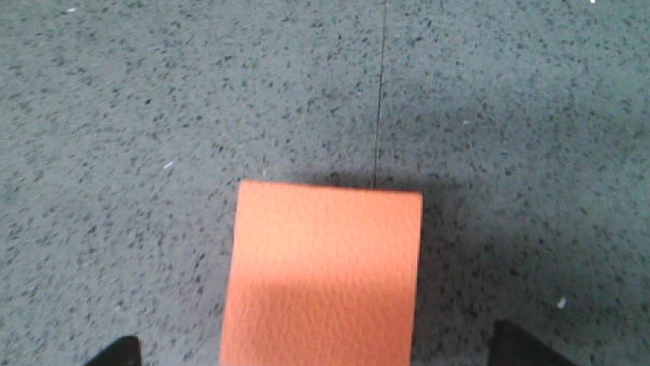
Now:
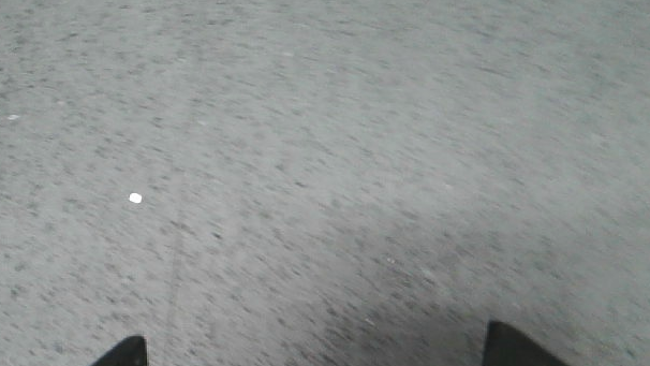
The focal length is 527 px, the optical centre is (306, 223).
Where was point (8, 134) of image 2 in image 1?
[164, 187]
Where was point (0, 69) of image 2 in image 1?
[150, 101]
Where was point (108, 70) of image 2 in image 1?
[275, 106]
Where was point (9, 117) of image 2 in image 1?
[164, 165]
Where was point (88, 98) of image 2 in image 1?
[253, 143]
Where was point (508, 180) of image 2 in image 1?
out of view
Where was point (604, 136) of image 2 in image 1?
out of view
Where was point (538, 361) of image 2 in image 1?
on the gripper
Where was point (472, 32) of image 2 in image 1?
out of view
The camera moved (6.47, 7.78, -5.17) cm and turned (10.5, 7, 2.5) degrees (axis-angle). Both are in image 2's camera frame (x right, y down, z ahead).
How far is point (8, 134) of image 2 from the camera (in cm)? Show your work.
Same point in image 1: (164, 187)
Lens distortion: small
With the camera's turn undone = (164, 187) rotated by (-10.5, -7, -2.5) degrees = (92, 293)
Disparity in y = 293 - 134 = 159 px
Pixels from centre = 293 - 223 = 70 px
Depth = (focal length · move down - pixels from centre · move ahead) / disparity = (527 · 7.78 - 70 · (-5.17)) / 159 = (4100.06 - (-361.9)) / 159 = 4461.96 / 159 = 28.1 cm
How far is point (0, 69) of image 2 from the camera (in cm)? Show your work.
Same point in image 1: (150, 101)
Lens distortion: small
With the camera's turn undone = (150, 101) rotated by (-10.5, -7, -2.5) degrees = (78, 205)
Disparity in y = 205 - 69 = 136 px
Pixels from centre = 205 - 223 = -18 px
Depth = (focal length · move down - pixels from centre · move ahead) / disparity = (527 · 7.78 - (-18) · (-5.17)) / 136 = (4100.06 - 93.06) / 136 = 4007 / 136 = 29.5 cm
